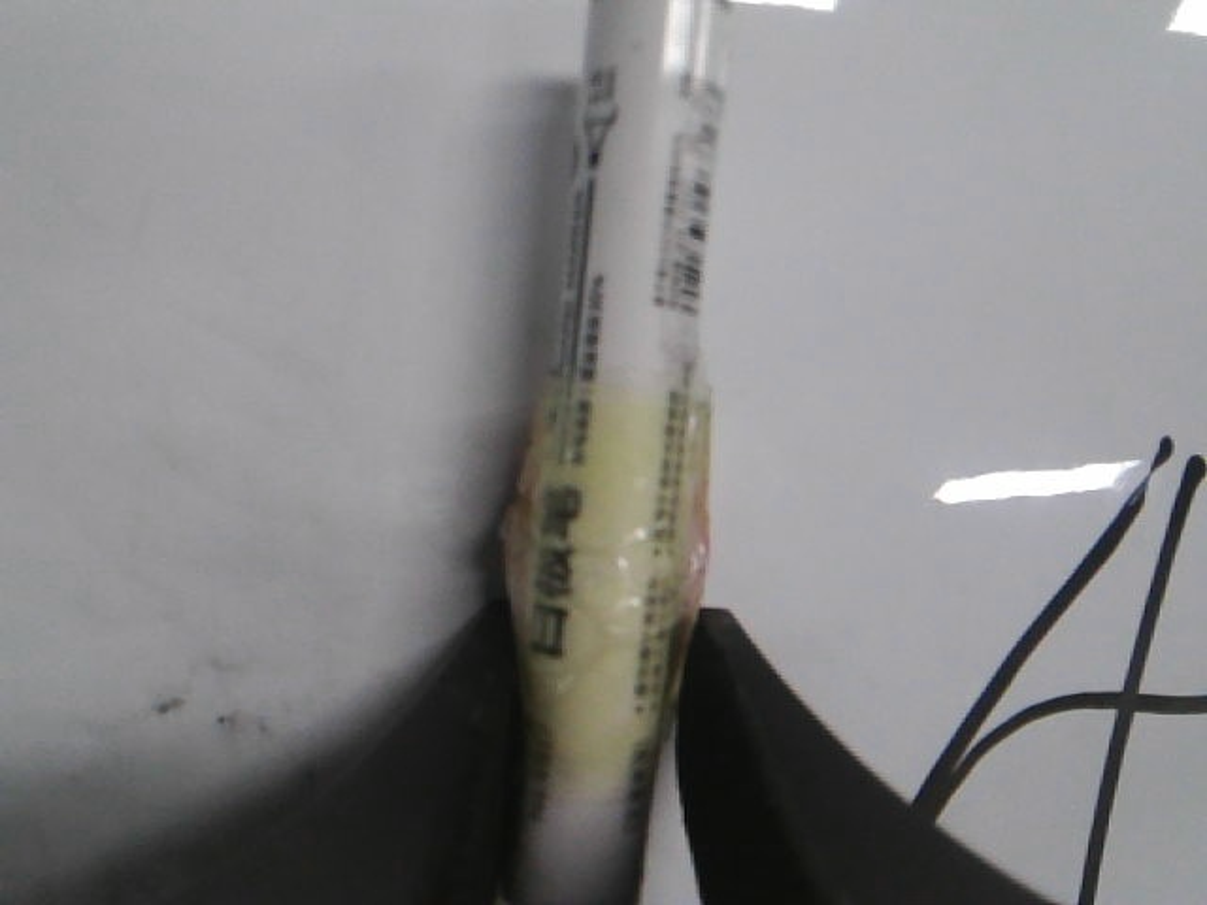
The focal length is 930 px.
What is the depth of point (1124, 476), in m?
0.135
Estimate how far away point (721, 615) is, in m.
0.113
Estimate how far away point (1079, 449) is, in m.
0.132
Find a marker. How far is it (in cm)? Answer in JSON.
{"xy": [606, 532], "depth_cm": 9.0}
